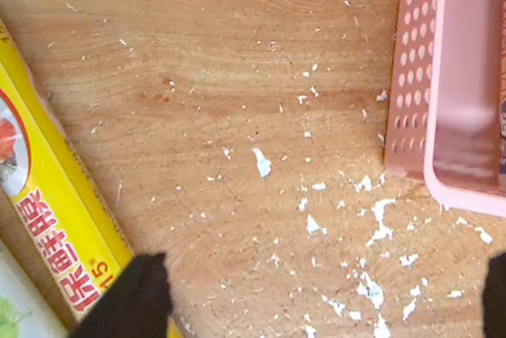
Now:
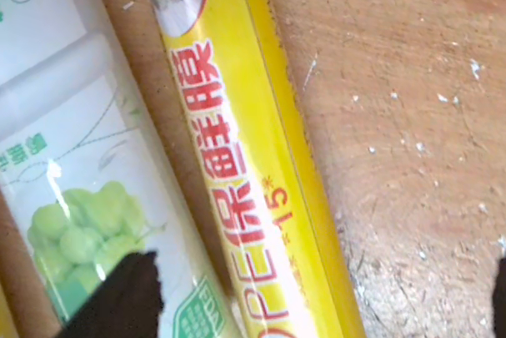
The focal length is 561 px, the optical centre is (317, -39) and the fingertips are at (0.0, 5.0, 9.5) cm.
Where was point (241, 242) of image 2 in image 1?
[83, 306]
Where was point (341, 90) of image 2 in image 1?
[142, 197]
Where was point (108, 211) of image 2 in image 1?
out of view
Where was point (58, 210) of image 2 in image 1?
out of view
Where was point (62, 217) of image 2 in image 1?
out of view
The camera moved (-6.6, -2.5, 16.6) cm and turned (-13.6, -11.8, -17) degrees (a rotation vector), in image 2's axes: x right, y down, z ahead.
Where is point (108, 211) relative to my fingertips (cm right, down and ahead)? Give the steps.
Same point in image 1: out of view, so can't triangulate
Estimated depth ≈ 16.8 cm
Right of the camera ≈ -6.3 cm
Down from the camera ≈ 7.0 cm
Offset = (right, down, depth) - fingertips = (-6.3, 7.0, 16.8) - (0.0, 5.0, 9.5) = (-6.3, 2.0, 7.3) cm
Would the fingertips close on that exact spot? no
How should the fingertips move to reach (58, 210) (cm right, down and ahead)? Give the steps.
Same point in image 1: out of view, so can't triangulate
Estimated depth ≈ 16.5 cm
Right of the camera ≈ -7.6 cm
Down from the camera ≈ 6.9 cm
Offset = (right, down, depth) - fingertips = (-7.6, 6.9, 16.5) - (0.0, 5.0, 9.5) = (-7.6, 1.9, 7.0) cm
Would the fingertips close on that exact spot? no
